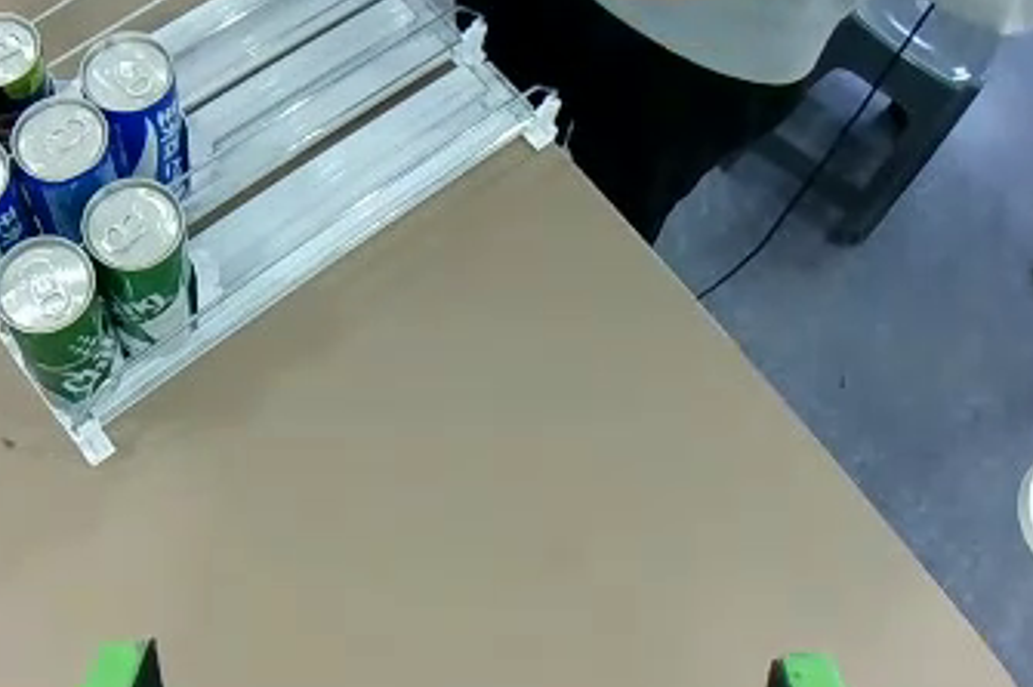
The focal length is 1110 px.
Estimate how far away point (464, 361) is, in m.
0.689
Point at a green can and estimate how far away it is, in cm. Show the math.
Pixel: (131, 223)
Opposite edges: (101, 278), (187, 243)
Span in the image = sqrt((187 - 101)^2 + (278 - 243)^2) = 93 px
True span: about 4.7 cm
Depth = focal length * true span / span in the image = 1110 * 4.7 / 93 = 56.1 cm
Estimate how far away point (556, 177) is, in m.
0.742
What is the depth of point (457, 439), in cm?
67.2
